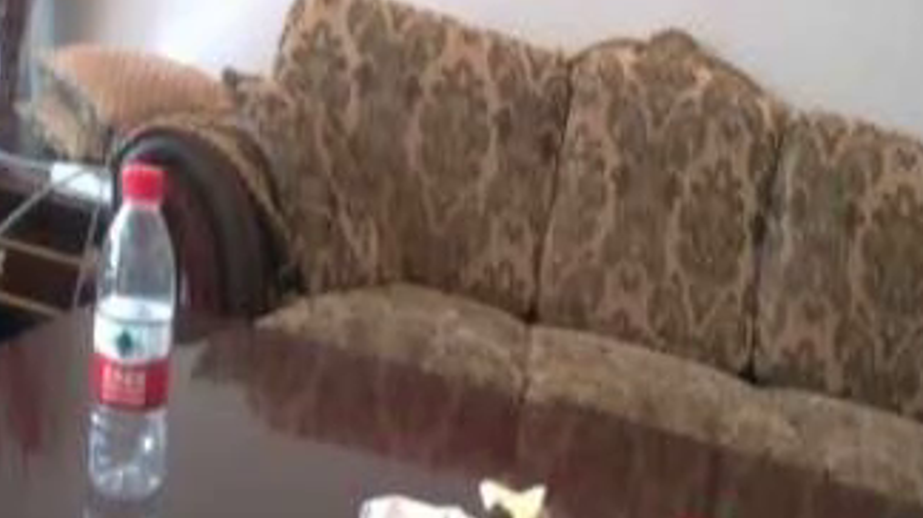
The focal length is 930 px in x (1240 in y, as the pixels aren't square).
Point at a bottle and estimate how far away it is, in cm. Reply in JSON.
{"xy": [129, 337], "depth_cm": 75.0}
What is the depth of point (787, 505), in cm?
117.1
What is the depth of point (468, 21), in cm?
258.6
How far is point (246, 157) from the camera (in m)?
1.884
